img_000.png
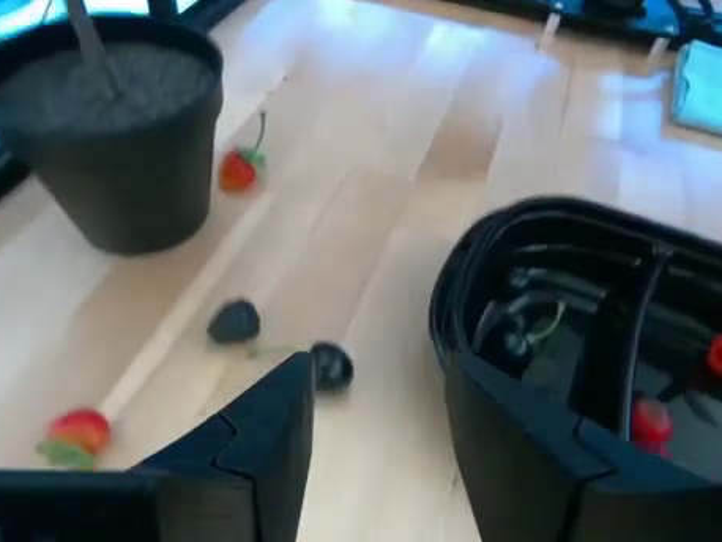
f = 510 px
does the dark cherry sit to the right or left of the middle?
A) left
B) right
A
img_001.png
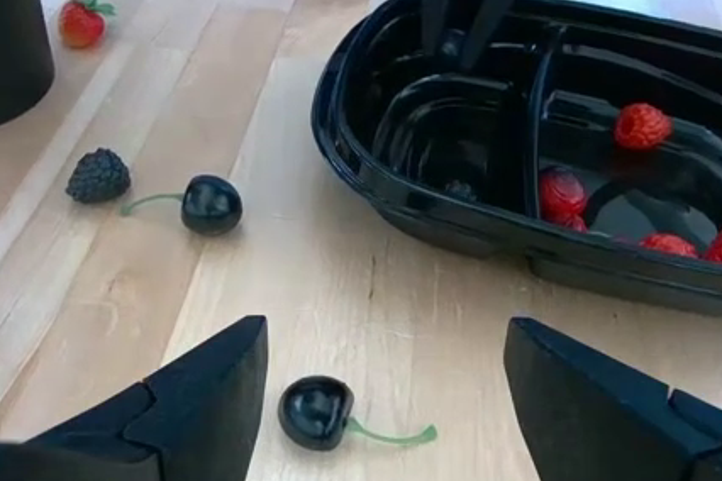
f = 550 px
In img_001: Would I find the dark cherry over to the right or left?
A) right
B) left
B
